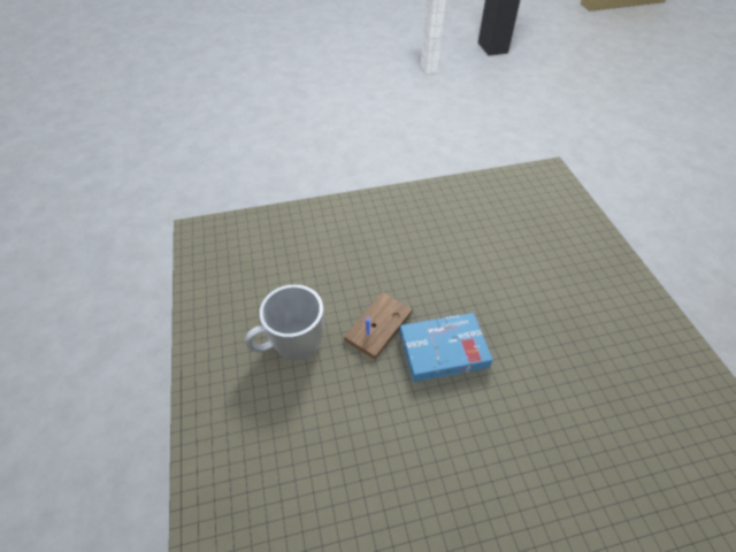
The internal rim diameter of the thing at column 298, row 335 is 7 cm.
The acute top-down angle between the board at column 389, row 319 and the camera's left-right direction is 55°.
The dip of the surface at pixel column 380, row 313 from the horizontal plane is 0°.
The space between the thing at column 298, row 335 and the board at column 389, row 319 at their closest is 3 cm.
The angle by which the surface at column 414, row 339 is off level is 0°.
